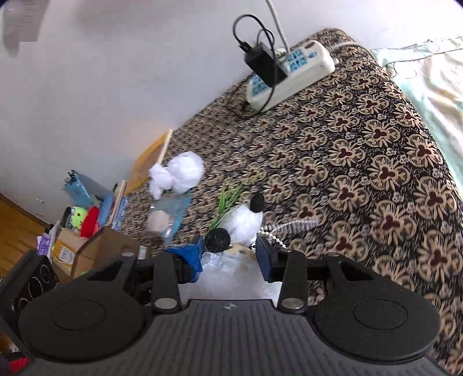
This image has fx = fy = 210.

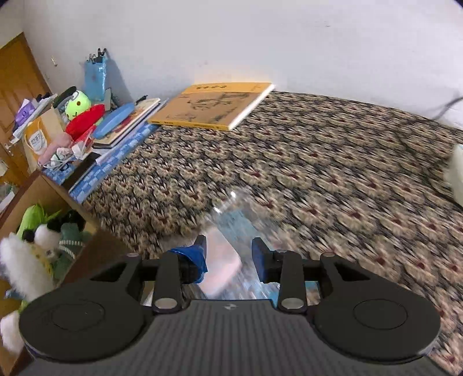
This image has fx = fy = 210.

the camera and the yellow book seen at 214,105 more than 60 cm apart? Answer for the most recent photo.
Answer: no
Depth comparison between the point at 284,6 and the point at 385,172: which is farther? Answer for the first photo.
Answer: It would be the point at 284,6.
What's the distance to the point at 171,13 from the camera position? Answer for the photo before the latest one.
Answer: I'd estimate 37.7 cm.
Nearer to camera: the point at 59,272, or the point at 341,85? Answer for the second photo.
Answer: Closer: the point at 59,272
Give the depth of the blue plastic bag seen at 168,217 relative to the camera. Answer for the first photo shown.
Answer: 39.9 cm or so.
